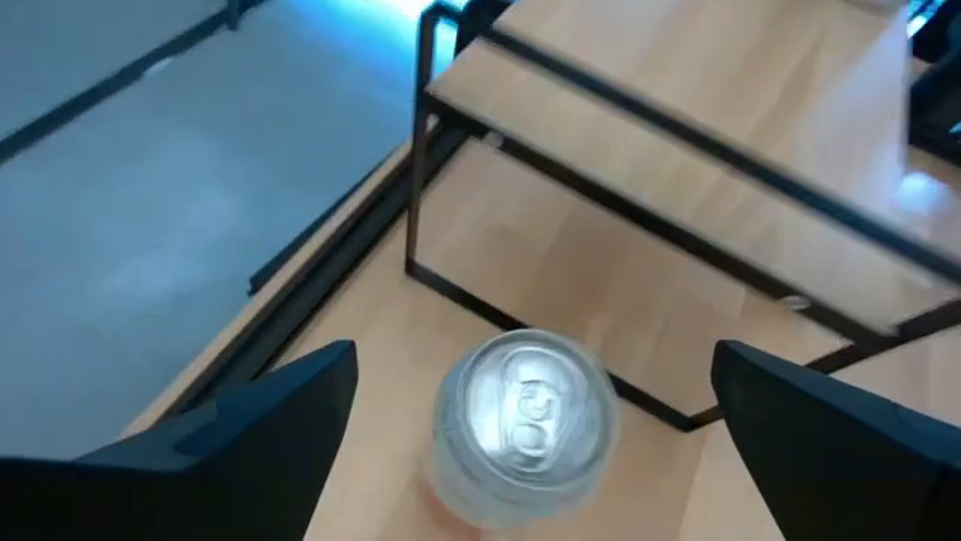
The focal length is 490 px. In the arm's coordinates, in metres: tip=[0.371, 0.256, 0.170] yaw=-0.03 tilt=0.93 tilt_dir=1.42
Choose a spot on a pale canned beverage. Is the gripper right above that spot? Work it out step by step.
Pale canned beverage: at (526, 408)
Where the gripper would land: (489, 428)
Offset right in the image ≈ 0.012 m
Offset up in the image ≈ 0.007 m
Image right, in the arm's axes = (cos(yaw), sin(yaw)) = (cos(-0.03), sin(-0.03)) = (1.000, -0.030)
Image up, in the arm's axes = (-sin(yaw), cos(yaw)) = (0.030, 1.000)
Move = offset right * image right + offset up * image up = 0.012 * (1.000, -0.030) + 0.007 * (0.030, 1.000) = (0.012, 0.007) m
New position = tip + move = (0.371, 0.256) + (0.012, 0.007) = (0.383, 0.263) m
Length of the move = sqrt(0.012^2 + 0.007^2) = 0.014 m
Lined up (within 0.02 m)? 0.014 < 0.02, so yes
